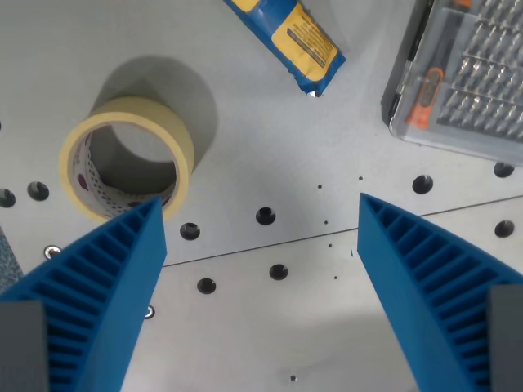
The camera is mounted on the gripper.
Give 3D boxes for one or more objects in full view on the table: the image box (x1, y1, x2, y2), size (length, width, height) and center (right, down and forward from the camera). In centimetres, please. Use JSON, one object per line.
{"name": "beige masking tape roll", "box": [59, 97, 194, 222], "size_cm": [9.5, 8.9, 5.3], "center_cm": [-10.3, -3.1, 39.1]}

